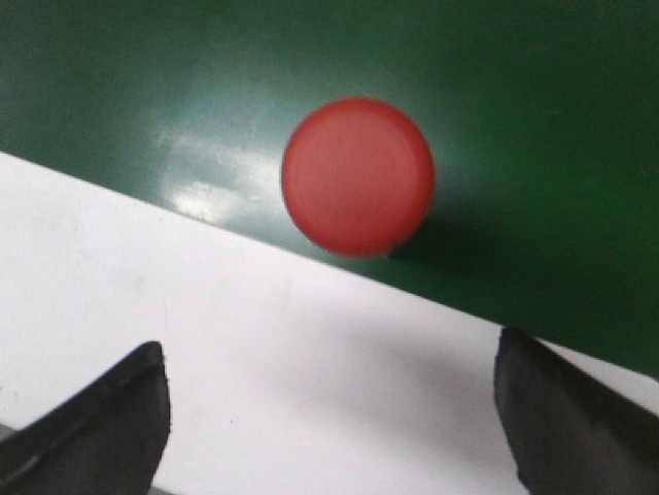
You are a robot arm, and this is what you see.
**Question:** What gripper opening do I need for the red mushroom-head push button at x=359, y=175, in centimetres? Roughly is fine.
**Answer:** 3 centimetres, roughly.

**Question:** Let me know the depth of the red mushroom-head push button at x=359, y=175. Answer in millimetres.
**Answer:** Somewhere near 87 millimetres.

